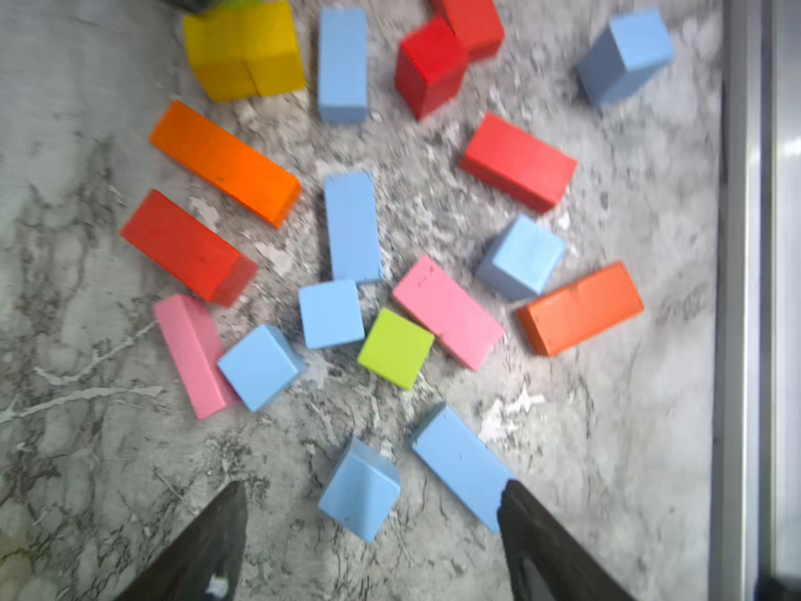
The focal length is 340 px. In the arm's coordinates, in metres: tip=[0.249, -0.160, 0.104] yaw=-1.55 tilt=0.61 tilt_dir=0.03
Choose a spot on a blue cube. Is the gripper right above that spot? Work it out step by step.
Blue cube: at (359, 489)
Where the gripper would land: (368, 425)
Gap right in the image ≈ -0.004 m
Gap up in the image ≈ -0.022 m
Image right, in the arm's axes = (cos(yaw), sin(yaw)) = (cos(-1.55), sin(-1.55)) = (0.021, -1.000)
Image up, in the arm's axes = (-sin(yaw), cos(yaw)) = (1.000, 0.021)
Move = gap right × image right + gap up × image up = -0.004 × (0.021, -1.000) + (-0.022) × (1.000, 0.021) = (-0.022, 0.004) m
Target = tip + move = (0.249, -0.160) + (-0.022, 0.004) = (0.227, -0.156) m
Distance to move = √((-0.022)² + 0.004²) = 0.022 m
Lined up (within 0.02 m)? 0.022 ≥ 0.02, so no
